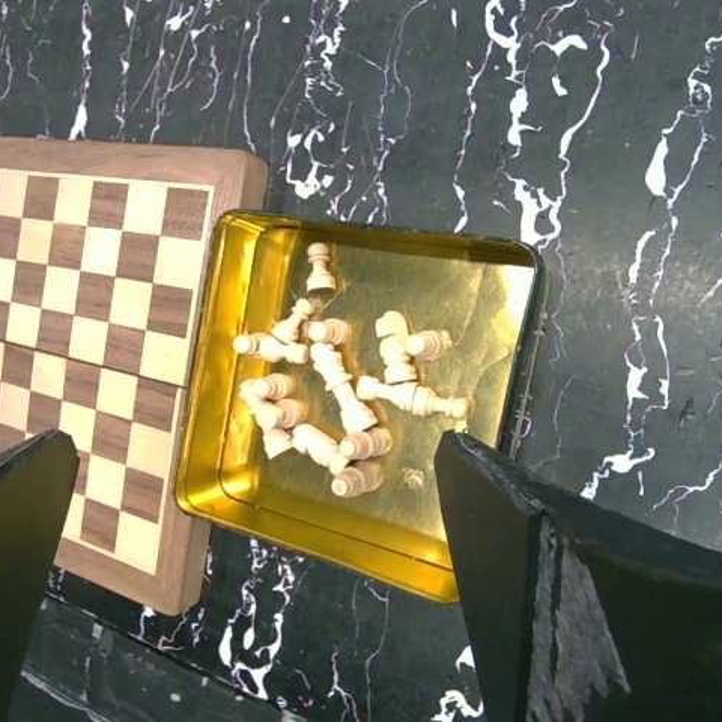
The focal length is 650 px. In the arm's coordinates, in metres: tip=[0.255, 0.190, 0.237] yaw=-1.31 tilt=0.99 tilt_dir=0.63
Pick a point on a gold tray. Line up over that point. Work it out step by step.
Gold tray: pixel (459, 282)
Where the gripper would land: (462, 407)
Gap right in the image ~ -0.002 m
Gap up in the image ~ 0.066 m
Image right, in the arm's axes = (cos(yaw), sin(yaw)) = (cos(-1.31), sin(-1.31)) = (0.258, -0.966)
Image up, in the arm's axes = (-sin(yaw), cos(yaw)) = (0.966, 0.258)
Move = gap right * image right + gap up * image up = -0.002 * (0.258, -0.966) + 0.066 * (0.966, 0.258) = (0.063, 0.019) m
New position = tip + move = (0.255, 0.190) + (0.063, 0.019) = (0.318, 0.209) m
Length of the move = sqrt(0.063**2 + 0.019**2) = 0.066 m
Lined up already (within 0.02 m)? 0.066 >= 0.02, so no
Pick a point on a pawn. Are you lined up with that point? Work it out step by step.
Pawn: pixel (322, 282)
Where the gripper would land: (462, 407)
Gap right in the image ~ -0.074 m
Gap up in the image ~ 0.068 m
Image right, in the arm's axes = (cos(yaw), sin(yaw)) = (cos(-1.31), sin(-1.31)) = (0.258, -0.966)
Image up, in the arm's axes = (-sin(yaw), cos(yaw)) = (0.966, 0.258)
Move = gap right * image right + gap up * image up = -0.074 * (0.258, -0.966) + 0.068 * (0.966, 0.258) = (0.047, 0.089) m
New position = tip + move = (0.255, 0.190) + (0.047, 0.089) = (0.302, 0.279) m
Length of the move = sqrt(0.047**2 + 0.089**2) = 0.101 m
Lined up (within 0.02 m)? 0.101 >= 0.02, so no
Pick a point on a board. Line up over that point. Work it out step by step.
Board: pixel (65, 224)
Where the gripper would land: (462, 407)
Gap right in the image ~ -0.257 m
Gap up in the image ~ 0.119 m
Image right, in the arm's axes = (cos(yaw), sin(yaw)) = (cos(-1.31), sin(-1.31)) = (0.258, -0.966)
Image up, in the arm's axes = (-sin(yaw), cos(yaw)) = (0.966, 0.258)
Move = gap right * image right + gap up * image up = -0.257 * (0.258, -0.966) + 0.119 * (0.966, 0.258) = (0.049, 0.279) m
New position = tip + move = (0.255, 0.190) + (0.049, 0.279) = (0.304, 0.469) m
Length of the move = sqrt(0.049**2 + 0.279**2) = 0.283 m
Lined up already (within 0.02 m)? 0.283 >= 0.02, so no
